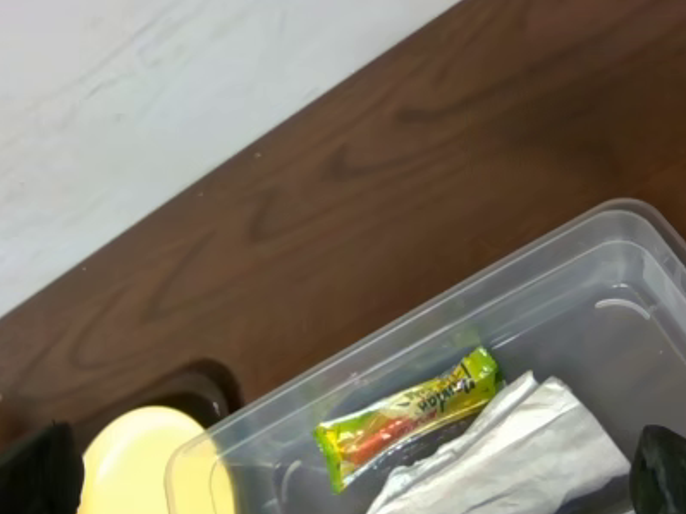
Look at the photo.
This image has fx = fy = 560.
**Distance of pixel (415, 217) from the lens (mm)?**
436 mm

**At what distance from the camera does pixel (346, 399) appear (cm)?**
38.3 cm

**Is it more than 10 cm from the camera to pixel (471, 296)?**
Yes

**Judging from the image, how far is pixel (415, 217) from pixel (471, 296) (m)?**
0.122 m

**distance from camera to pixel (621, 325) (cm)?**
33.7 cm

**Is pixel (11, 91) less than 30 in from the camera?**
Yes

